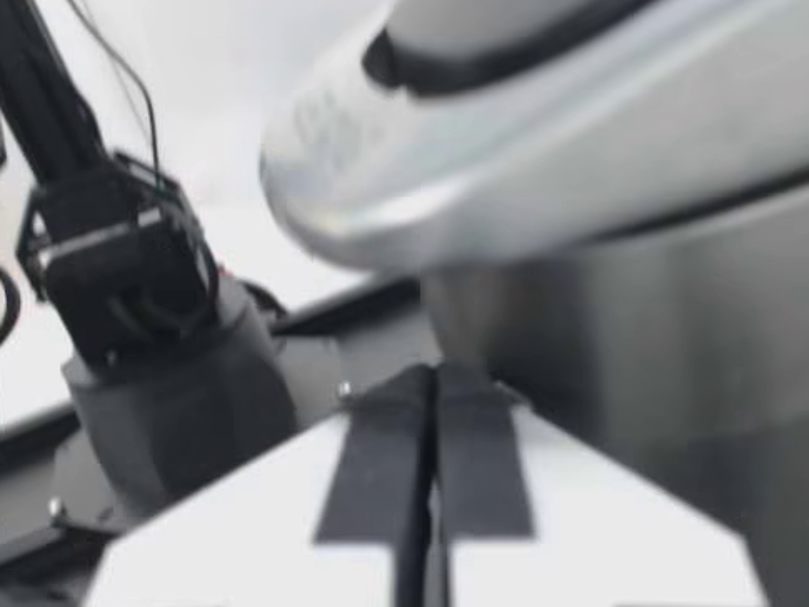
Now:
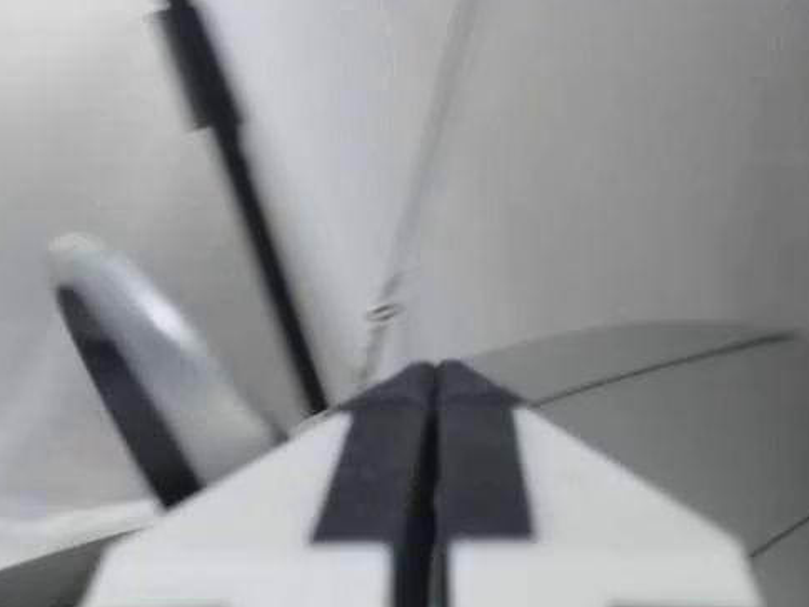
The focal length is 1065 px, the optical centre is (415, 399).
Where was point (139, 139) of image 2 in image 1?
out of view
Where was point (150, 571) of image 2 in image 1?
on the gripper
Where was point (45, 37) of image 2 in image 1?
out of view
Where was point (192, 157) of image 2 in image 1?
out of view
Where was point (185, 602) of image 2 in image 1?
on the gripper
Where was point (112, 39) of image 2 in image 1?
out of view
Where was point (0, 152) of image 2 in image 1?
out of view
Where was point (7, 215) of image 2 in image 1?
out of view
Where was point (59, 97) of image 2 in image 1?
out of view
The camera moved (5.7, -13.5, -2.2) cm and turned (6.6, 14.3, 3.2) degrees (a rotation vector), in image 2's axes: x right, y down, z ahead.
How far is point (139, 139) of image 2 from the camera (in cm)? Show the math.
Match in image 1: out of view, so can't triangulate
Depth by eye ≈ 81.9 cm
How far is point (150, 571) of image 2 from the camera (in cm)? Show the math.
Match in image 1: it moves with the camera, so can't triangulate
Depth by eye ≈ 6.9 cm
